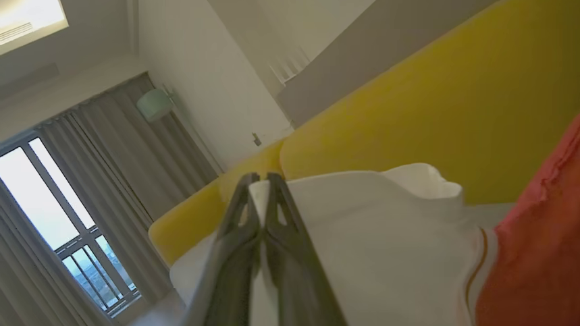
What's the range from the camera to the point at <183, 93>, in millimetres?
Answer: 2871 mm
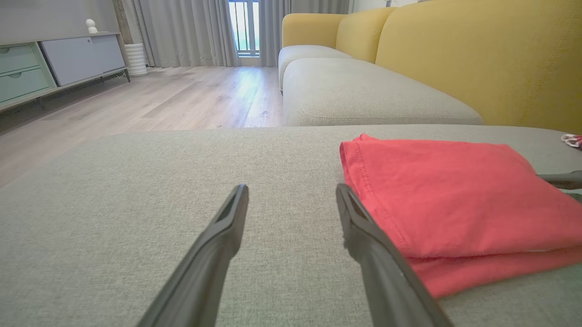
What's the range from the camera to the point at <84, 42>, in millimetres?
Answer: 1780 mm
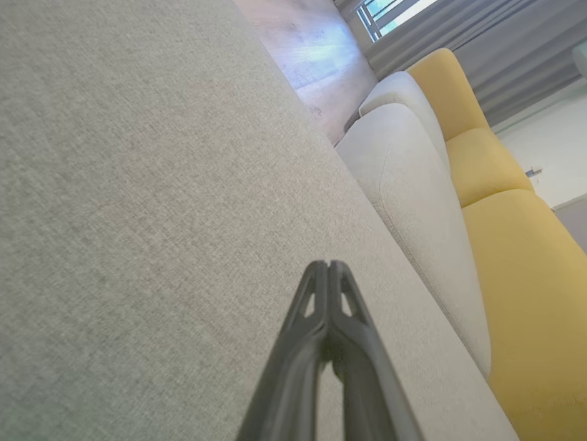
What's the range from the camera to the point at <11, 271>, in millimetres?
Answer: 117 mm
